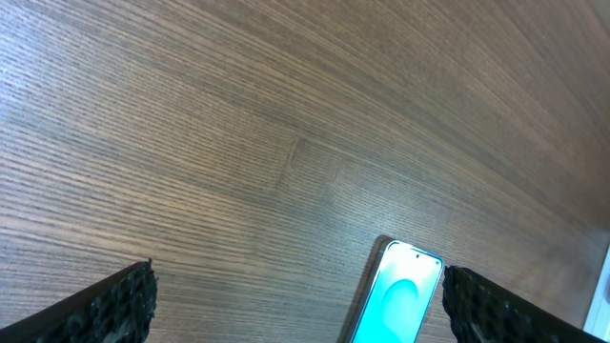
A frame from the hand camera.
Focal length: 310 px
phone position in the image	(x=400, y=303)
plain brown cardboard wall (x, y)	not in the image
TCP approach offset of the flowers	not found
